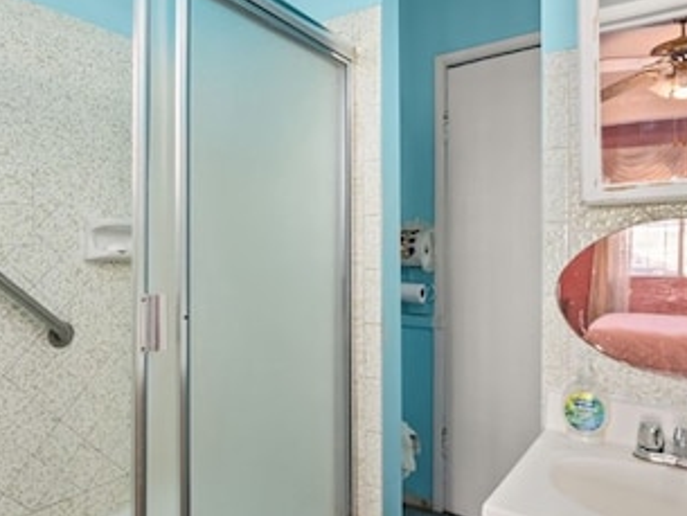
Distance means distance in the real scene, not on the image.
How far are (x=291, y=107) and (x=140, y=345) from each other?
0.75 meters

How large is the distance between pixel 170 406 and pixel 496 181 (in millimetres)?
1745

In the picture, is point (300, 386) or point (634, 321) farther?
point (300, 386)

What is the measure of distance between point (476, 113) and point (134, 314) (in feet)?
6.06

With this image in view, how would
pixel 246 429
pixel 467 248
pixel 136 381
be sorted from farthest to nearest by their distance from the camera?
pixel 467 248 > pixel 246 429 > pixel 136 381

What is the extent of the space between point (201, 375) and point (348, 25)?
113 centimetres

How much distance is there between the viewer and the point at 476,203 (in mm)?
2501

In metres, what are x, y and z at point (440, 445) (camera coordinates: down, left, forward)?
(0.84, -0.43, 2.58)

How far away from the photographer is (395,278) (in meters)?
1.78

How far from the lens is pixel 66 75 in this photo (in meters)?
1.54

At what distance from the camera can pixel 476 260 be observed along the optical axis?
98.6 inches

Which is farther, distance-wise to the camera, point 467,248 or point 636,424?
point 467,248

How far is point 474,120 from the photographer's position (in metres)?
2.49

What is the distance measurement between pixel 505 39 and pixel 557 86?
1.17 metres

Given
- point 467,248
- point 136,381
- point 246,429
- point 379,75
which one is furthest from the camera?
point 467,248

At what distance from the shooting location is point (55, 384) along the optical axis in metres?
1.55

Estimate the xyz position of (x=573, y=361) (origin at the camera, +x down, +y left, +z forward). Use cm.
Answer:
(24, -52, 133)

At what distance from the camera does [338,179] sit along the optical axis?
1681 mm

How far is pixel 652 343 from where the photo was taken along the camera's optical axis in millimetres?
1249

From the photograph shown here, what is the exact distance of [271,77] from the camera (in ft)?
4.73

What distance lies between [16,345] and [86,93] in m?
0.75

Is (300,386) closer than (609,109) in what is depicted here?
No

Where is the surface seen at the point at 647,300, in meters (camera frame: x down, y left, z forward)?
(0.09, -0.65, 1.25)
